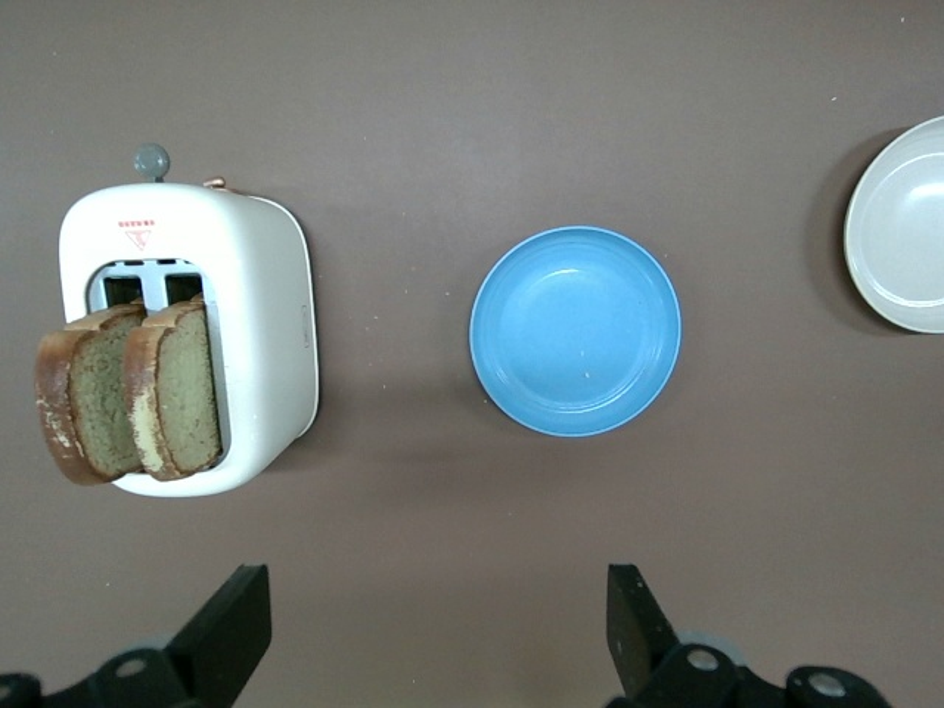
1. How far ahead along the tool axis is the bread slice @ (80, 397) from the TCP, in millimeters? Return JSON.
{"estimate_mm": 169}
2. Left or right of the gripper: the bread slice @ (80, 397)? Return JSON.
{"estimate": "left"}
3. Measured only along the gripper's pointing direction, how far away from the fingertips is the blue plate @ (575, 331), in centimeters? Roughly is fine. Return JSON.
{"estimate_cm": 39}
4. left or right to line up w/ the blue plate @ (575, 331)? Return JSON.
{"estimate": "right"}
